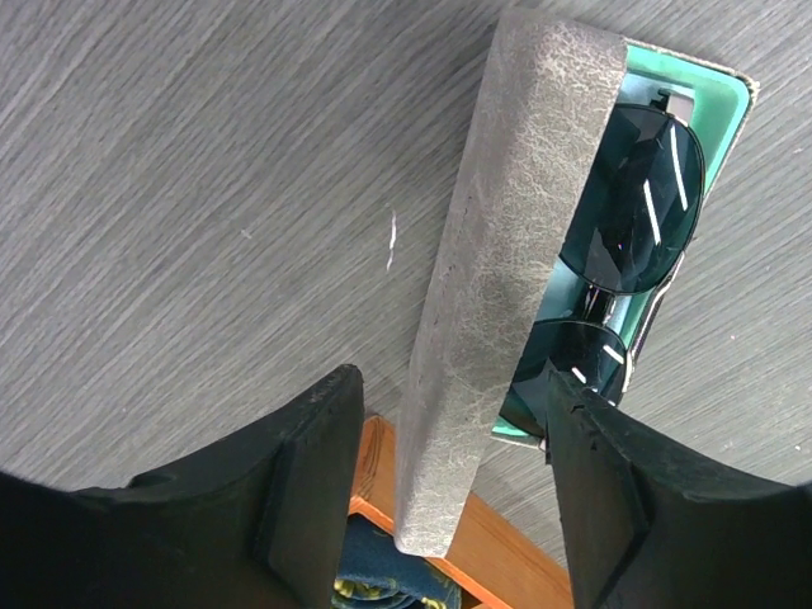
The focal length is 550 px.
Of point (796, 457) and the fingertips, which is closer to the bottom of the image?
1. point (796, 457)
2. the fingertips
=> 1.
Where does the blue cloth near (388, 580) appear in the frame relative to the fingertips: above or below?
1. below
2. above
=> 1.
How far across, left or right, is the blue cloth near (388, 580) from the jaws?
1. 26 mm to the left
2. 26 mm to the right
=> 1.
